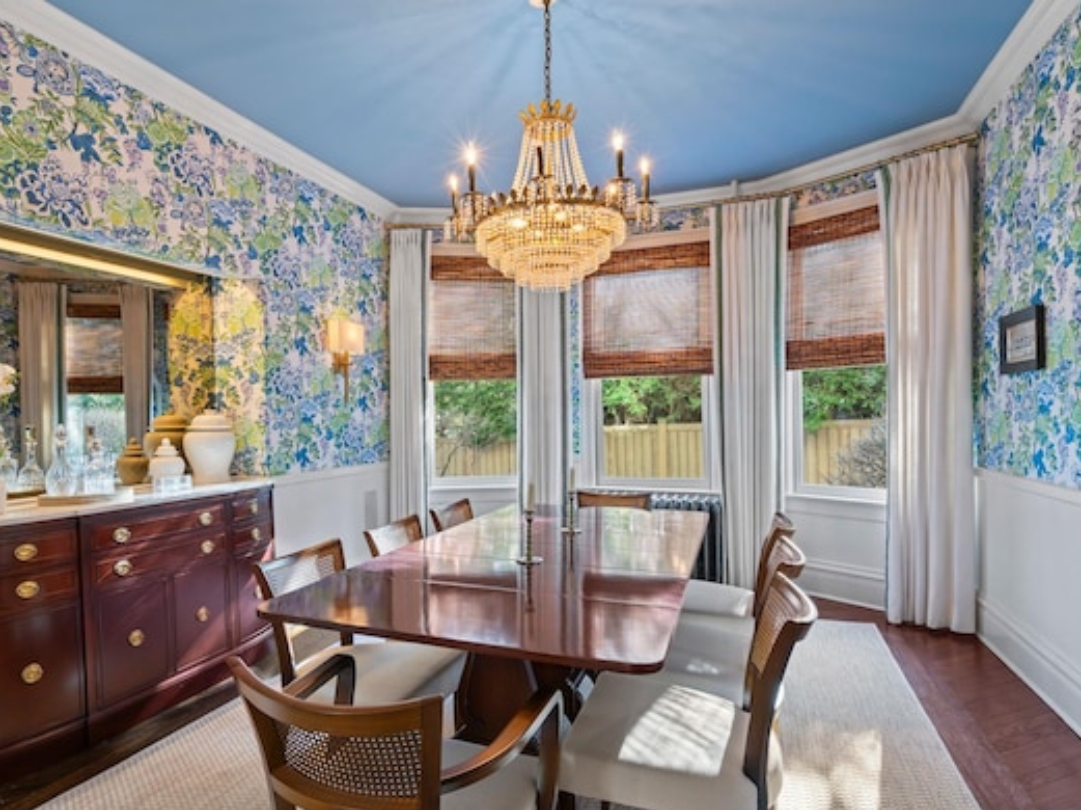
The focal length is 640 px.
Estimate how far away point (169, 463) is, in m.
3.273
